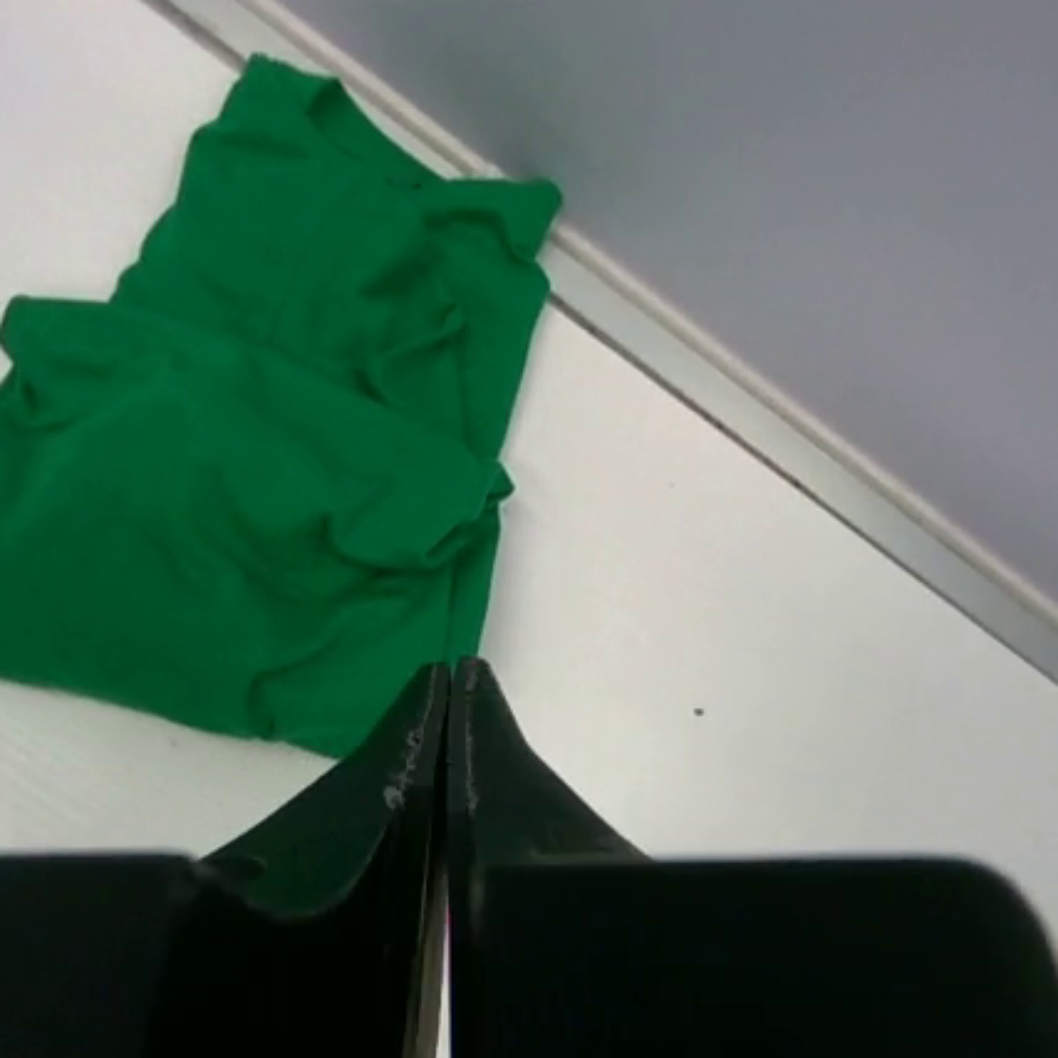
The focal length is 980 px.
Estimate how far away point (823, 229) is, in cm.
33.5
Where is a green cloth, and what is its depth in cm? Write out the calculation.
Position in the image: (214, 516)
Opposite edges: (1, 337), (497, 457)
Span in pixels = √((497 − 1)² + (457 − 337)²) = 510 px
Real span ≈ 19.4 cm
Depth = focal length × real span ÷ span in pixels = 980 × 19.4 ÷ 510 = 37.3 cm
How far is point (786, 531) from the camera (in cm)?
43.5
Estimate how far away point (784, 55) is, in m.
0.29
